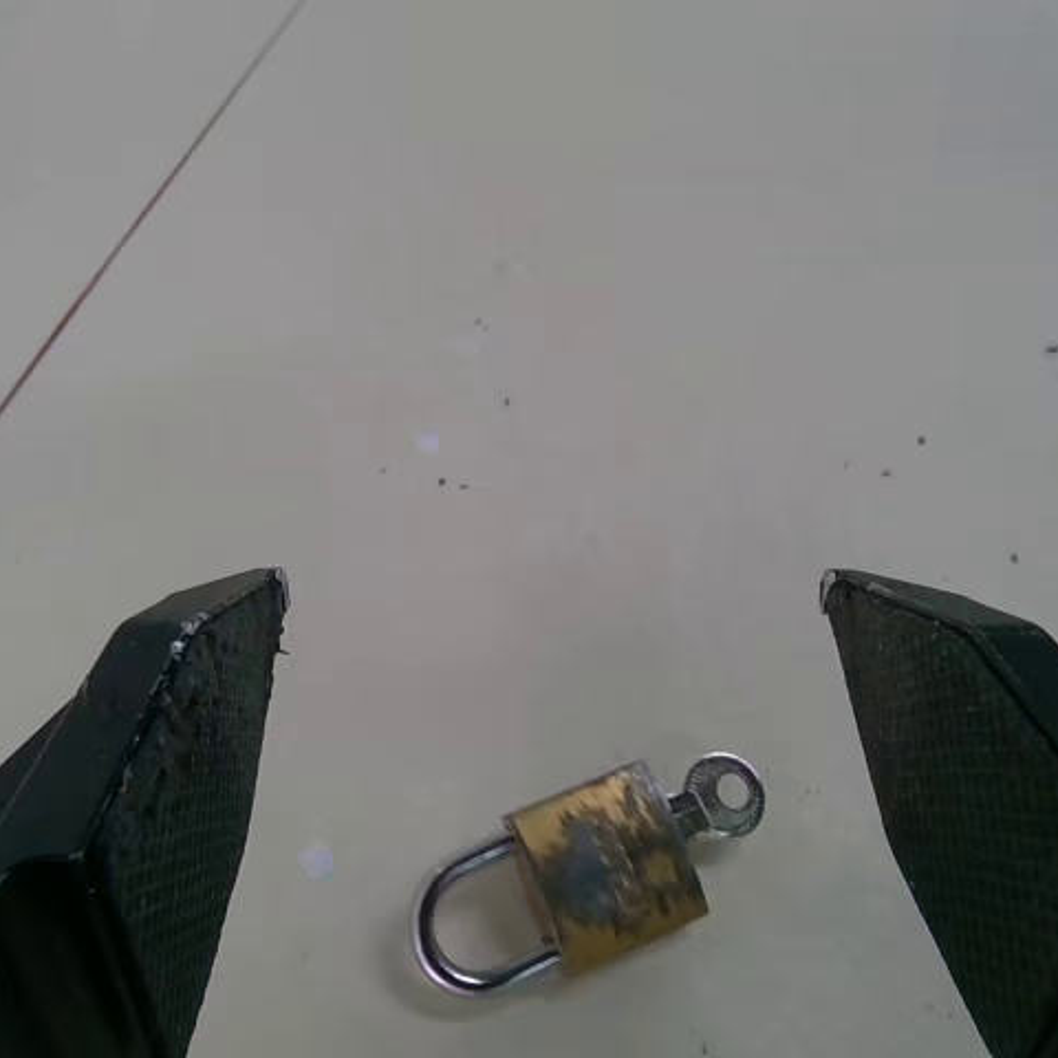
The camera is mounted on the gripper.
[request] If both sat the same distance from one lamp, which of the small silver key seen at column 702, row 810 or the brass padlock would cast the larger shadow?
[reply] the brass padlock
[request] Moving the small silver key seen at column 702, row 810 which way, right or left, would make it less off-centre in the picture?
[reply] left
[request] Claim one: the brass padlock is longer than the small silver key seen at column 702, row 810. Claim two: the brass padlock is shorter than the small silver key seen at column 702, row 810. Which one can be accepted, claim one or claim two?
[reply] claim one
